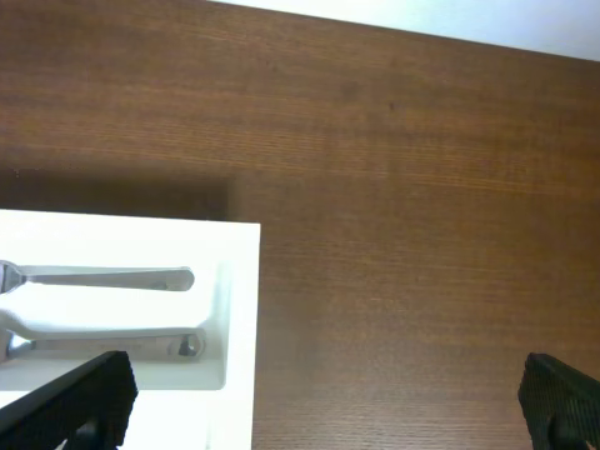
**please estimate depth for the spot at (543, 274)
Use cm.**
36.2 centimeters.

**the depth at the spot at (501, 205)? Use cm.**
36.8 centimeters.

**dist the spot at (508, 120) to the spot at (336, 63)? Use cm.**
17.5 centimeters.

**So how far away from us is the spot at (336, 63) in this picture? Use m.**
0.369 meters.

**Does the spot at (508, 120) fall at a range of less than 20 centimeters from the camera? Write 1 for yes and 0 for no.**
0

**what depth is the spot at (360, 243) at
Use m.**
0.349 meters.

